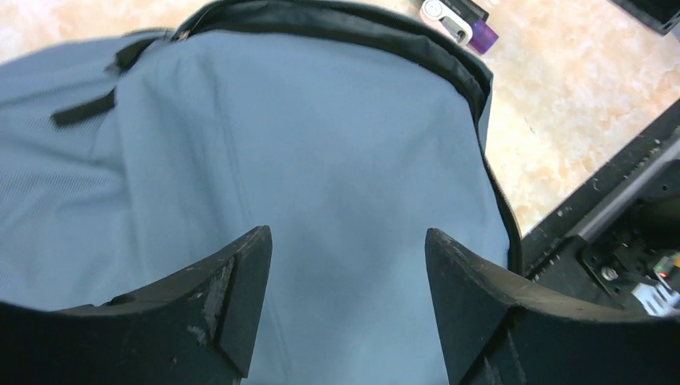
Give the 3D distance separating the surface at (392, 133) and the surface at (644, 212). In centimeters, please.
33.2 centimeters
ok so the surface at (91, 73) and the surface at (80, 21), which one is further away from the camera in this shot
the surface at (80, 21)
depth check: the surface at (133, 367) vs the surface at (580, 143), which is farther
the surface at (580, 143)
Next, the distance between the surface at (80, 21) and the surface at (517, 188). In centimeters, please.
48.6 centimeters
